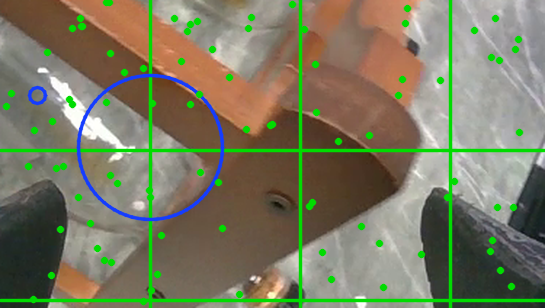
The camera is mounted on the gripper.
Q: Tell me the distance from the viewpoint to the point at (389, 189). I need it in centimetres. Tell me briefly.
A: About 12.6 cm.
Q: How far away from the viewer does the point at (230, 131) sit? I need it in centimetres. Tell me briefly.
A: Depth: 13.7 cm.
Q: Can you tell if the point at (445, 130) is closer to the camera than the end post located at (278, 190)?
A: nope
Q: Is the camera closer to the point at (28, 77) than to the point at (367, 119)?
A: nope
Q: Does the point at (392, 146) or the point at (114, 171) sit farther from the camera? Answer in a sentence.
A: I think the point at (114, 171).
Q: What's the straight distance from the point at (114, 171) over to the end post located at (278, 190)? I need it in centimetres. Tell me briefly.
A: Estimated: 23.1 cm.
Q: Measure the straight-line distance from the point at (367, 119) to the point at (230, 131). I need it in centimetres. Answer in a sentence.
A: The distance is about 3.1 cm.
